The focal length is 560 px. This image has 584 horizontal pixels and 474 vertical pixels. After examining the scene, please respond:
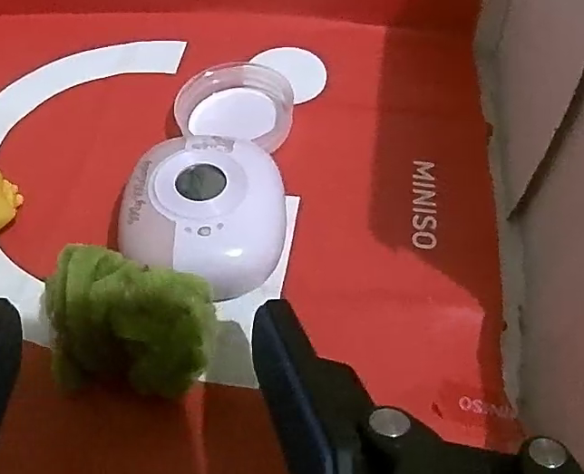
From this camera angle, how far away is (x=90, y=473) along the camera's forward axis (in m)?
0.122

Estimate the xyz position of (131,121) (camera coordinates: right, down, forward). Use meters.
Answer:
(-0.057, -0.042, 0.194)

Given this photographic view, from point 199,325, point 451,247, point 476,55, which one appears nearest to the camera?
point 199,325

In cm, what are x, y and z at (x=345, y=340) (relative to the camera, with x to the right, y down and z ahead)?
(1.5, 2.7, 14.7)

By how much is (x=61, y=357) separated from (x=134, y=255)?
0.105 ft

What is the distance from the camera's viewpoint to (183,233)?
138mm

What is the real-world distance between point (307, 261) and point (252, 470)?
62 millimetres

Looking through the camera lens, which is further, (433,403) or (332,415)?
(433,403)

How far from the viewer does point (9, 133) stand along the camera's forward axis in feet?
0.615

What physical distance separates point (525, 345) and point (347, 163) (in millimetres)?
82

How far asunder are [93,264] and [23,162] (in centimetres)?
8.1

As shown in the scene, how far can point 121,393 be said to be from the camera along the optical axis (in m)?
0.136

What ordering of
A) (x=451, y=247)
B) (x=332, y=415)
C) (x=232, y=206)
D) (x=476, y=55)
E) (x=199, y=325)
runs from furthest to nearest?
(x=476, y=55) > (x=451, y=247) > (x=232, y=206) > (x=199, y=325) > (x=332, y=415)

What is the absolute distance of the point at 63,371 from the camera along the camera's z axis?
5.02 inches

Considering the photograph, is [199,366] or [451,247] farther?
[451,247]

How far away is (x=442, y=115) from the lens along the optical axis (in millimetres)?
197

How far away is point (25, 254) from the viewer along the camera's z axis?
0.159 m

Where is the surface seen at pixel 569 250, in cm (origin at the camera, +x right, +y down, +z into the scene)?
(7.5, 0.6, 13.6)

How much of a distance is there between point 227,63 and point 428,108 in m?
0.076

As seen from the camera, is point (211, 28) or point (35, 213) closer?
point (35, 213)

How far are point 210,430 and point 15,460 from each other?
5.0 centimetres

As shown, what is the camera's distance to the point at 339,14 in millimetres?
219

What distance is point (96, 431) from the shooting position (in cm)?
12.9
